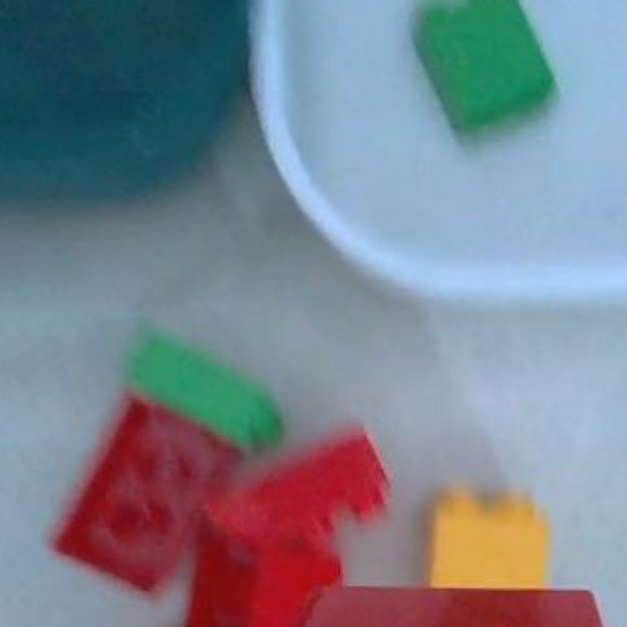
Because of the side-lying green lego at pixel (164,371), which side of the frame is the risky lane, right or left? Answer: left
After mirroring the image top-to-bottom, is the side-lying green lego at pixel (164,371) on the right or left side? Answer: left
